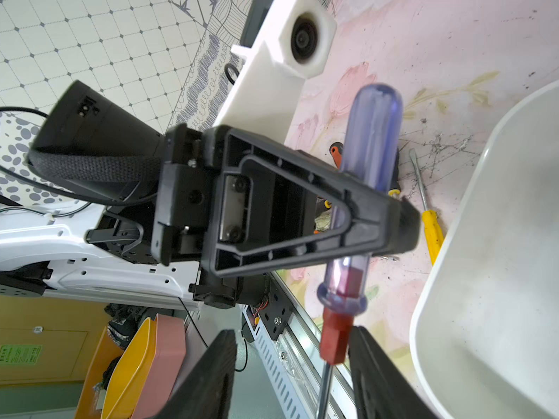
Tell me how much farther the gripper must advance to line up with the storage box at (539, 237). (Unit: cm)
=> 10.7 centimeters
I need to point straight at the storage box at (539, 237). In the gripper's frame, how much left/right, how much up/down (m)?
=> Right: 0.211 meters / down: 0.024 meters
